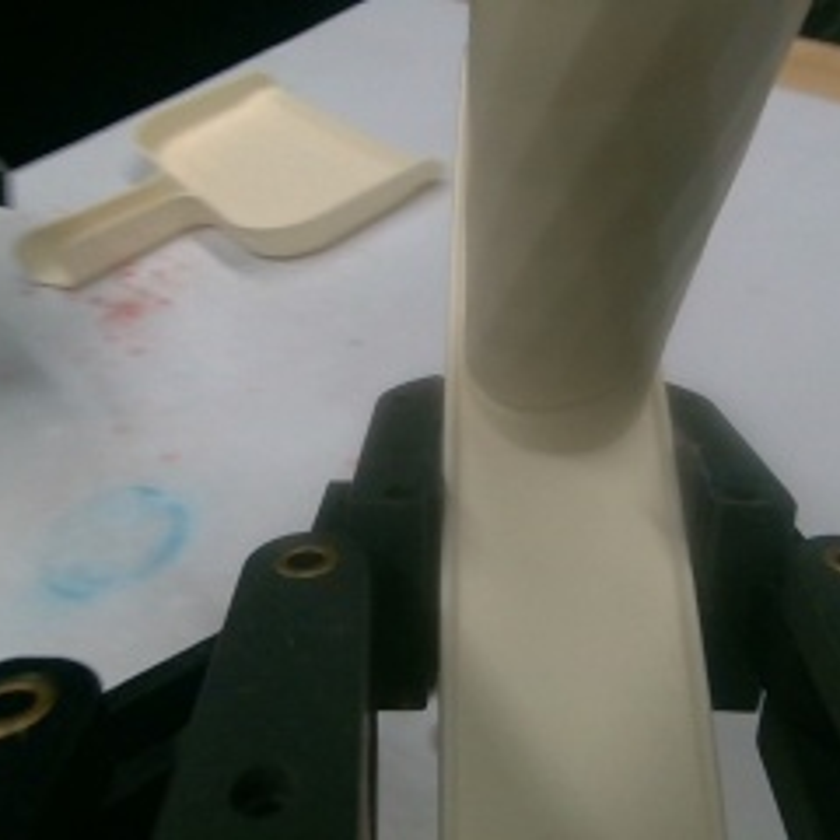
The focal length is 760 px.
### Need the handle located at [113, 232]'s length.
Around 8.6 cm

### Quick check: width of the handle located at [113, 232]?
Around 3.1 cm

